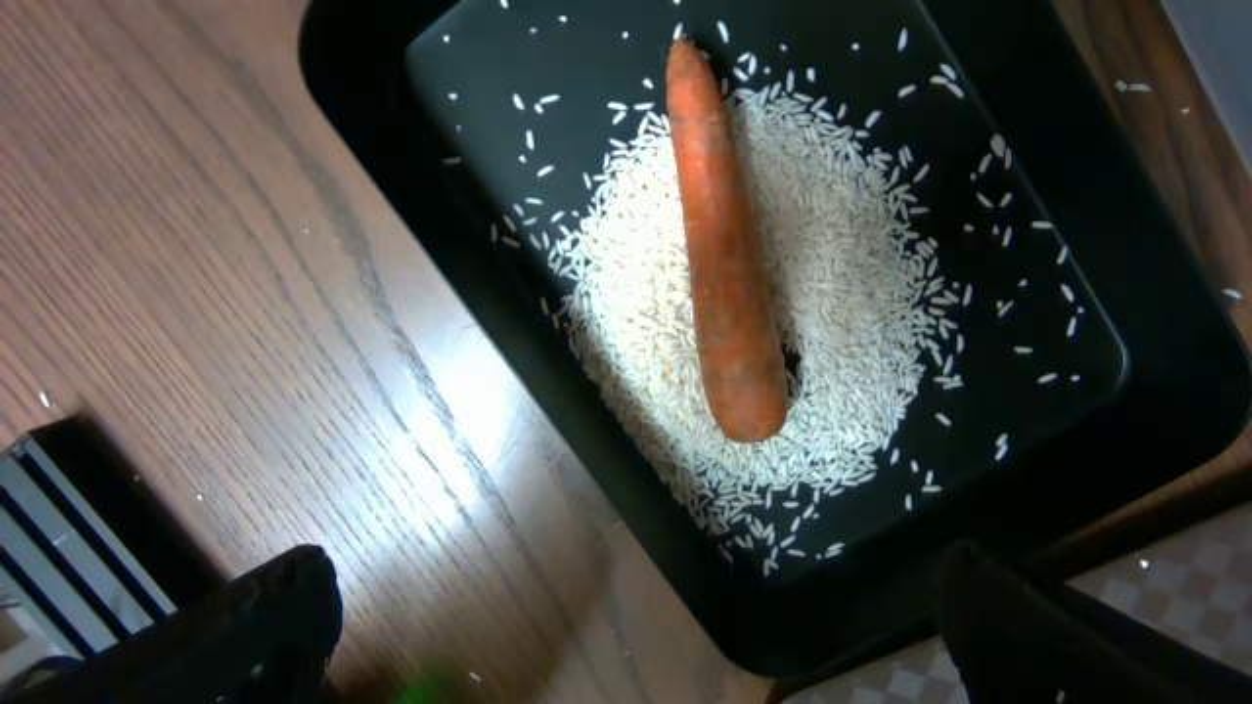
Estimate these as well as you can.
(1) I need the length of the carrot. Answer in inches.
Solution: 5.0
(2) Judging by the image, how wide do you think the carrot is in inches?
Solution: 0.9
(3) Let me check the distance from the black tray located at <1159, 360> to the carrot located at <736, 331>. Answer in inches.
Solution: 5.7
(4) Looking at this photo, what's the depth of the carrot in inches?
Solution: 8.1
(5) What is the distance between the camera and the black tray in inches?
Solution: 8.4
